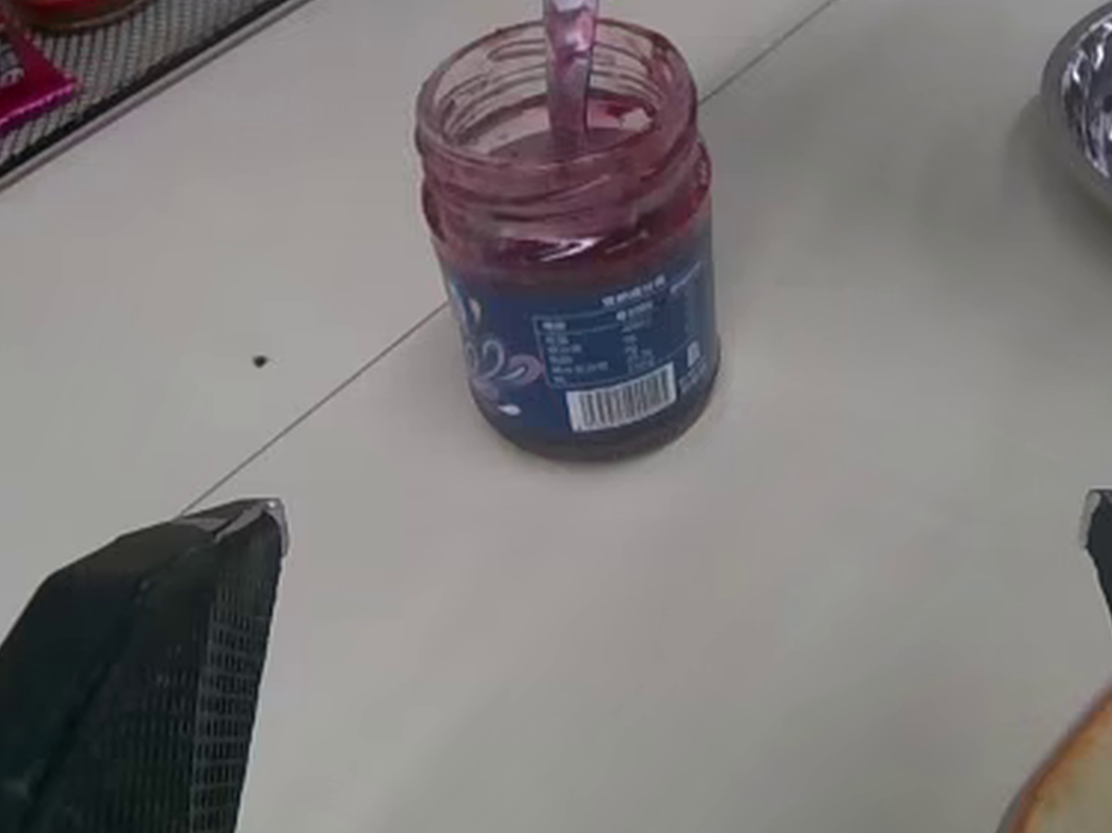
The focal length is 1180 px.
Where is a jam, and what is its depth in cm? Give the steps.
Pixel: (570, 247)
Edges: (436, 256), (710, 224)
Span in pixels = sqrt((710 - 436)**2 + (256 - 224)**2) = 276 px
Actual span ~ 5.4 cm
Distance from the camera = focal length * actual span / span in pixels = 1180 * 5.4 / 276 = 23.1 cm
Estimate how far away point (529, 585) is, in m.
0.24
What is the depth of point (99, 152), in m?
0.38
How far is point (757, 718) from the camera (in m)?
0.21
